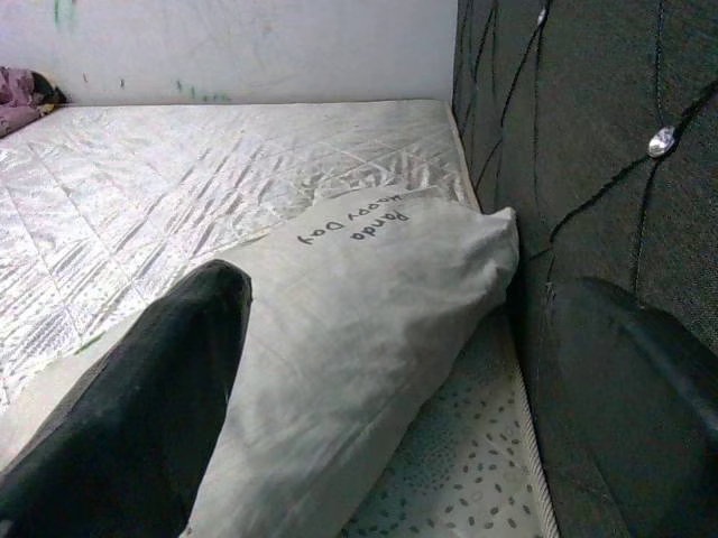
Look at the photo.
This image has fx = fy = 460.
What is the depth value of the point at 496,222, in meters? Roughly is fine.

About 0.57 m.

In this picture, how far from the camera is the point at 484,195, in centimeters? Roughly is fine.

About 80 cm.

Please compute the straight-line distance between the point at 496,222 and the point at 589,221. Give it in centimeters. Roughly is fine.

About 21 cm.

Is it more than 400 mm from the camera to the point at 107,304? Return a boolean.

True

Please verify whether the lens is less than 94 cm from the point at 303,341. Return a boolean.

True

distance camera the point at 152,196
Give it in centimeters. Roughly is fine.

About 96 cm.

